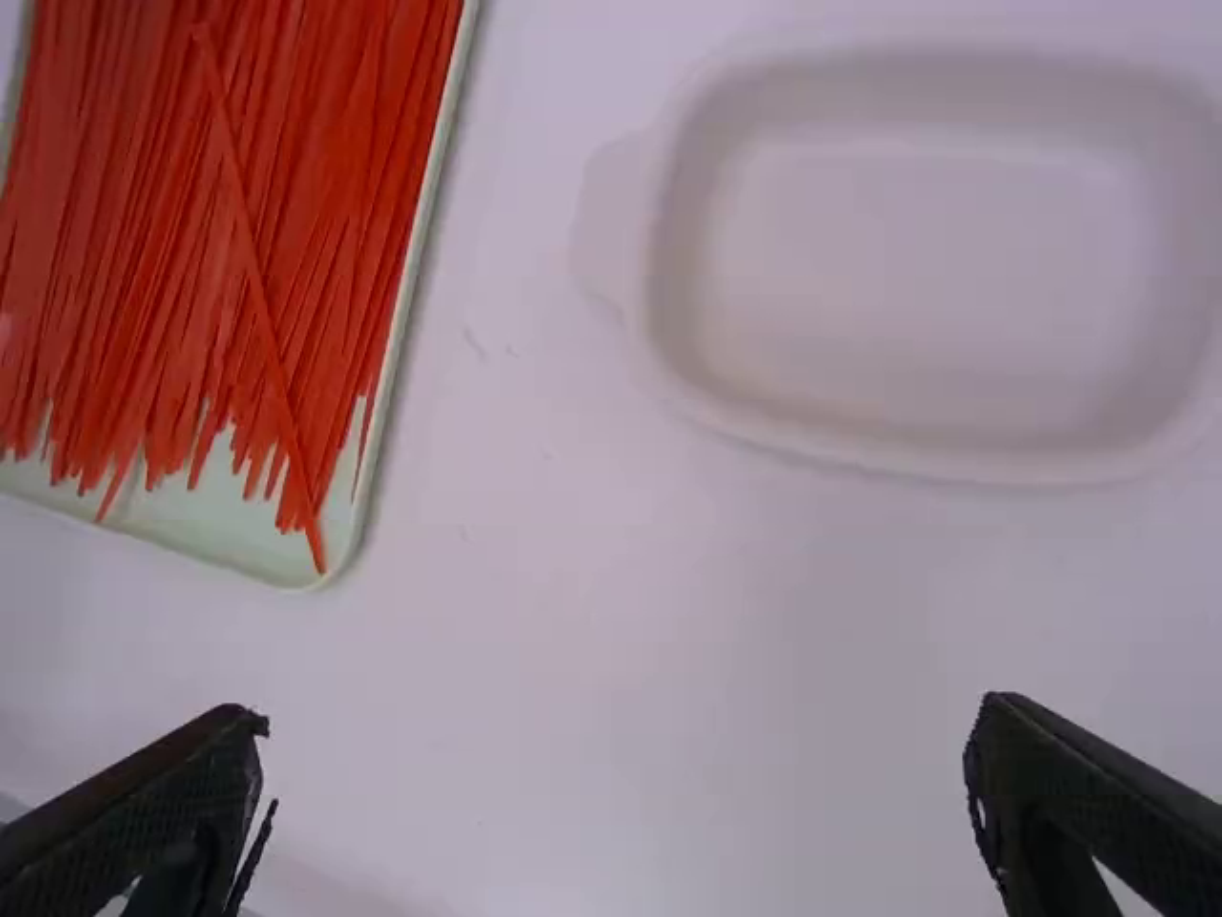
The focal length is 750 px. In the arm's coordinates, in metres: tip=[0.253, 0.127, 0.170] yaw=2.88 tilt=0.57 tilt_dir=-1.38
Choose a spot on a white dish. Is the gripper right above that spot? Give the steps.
White dish: pixel (631, 190)
Where the gripper would land: (762, 584)
Offset right in the image ≈ -0.040 m
Offset up in the image ≈ 0.145 m
Image right, in the arm's axes = (cos(yaw), sin(yaw)) = (cos(2.88), sin(2.88)) = (-0.966, 0.259)
Image up, in the arm's axes = (-sin(yaw), cos(yaw)) = (-0.259, -0.966)
Move = offset right × image right + offset up × image up = -0.040 × (-0.966, 0.259) + 0.145 × (-0.259, -0.966) = (0.001, -0.150) m
Target = tip + move = (0.253, 0.127) + (0.001, -0.150) = (0.254, -0.023) m
Distance to move = √(0.001² + (-0.150)²) = 0.150 m
Lined up (within 0.02 m)? 0.150 ≥ 0.02, so no
